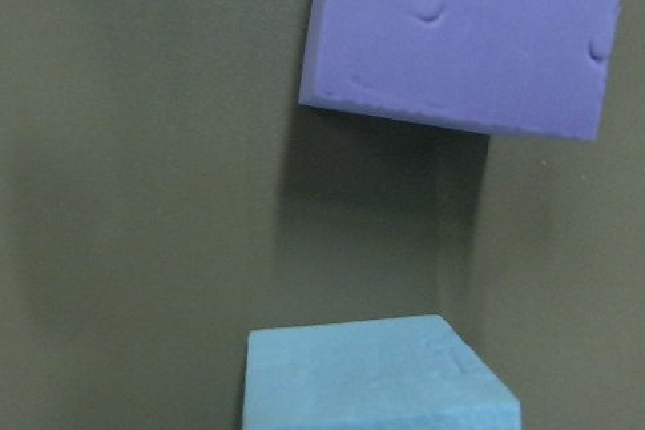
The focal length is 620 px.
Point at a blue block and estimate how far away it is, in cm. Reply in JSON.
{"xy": [385, 404], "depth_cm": 13.5}
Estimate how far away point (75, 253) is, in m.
0.183
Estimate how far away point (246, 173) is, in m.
0.185
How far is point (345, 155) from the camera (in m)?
0.187
